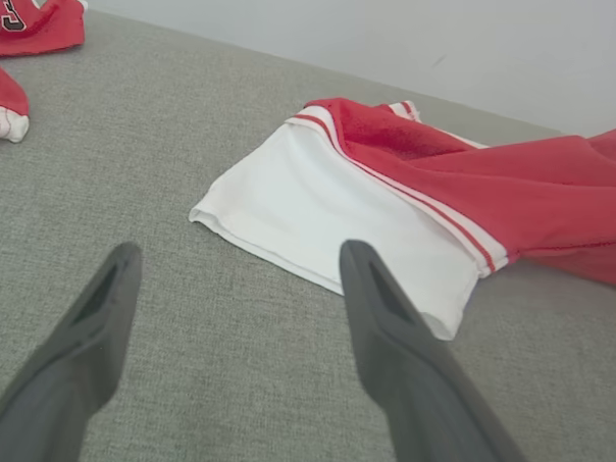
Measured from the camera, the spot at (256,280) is 222 millimetres away.
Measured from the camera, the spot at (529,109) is 720 millimetres away.
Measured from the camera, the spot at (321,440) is 184 millimetres away.
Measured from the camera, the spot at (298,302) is 221 millimetres away.
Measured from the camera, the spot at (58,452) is 66 millimetres away.
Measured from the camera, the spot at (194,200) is 247 millimetres away.
